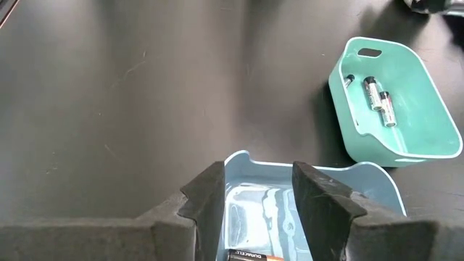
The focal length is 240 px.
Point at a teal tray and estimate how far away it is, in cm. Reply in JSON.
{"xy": [424, 140], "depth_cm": 26.5}
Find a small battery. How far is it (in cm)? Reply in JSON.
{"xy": [370, 80], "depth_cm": 32.0}
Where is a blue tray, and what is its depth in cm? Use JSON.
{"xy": [262, 230], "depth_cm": 20.8}
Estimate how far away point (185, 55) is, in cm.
29.2
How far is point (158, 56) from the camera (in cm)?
28.3
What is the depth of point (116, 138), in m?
0.228
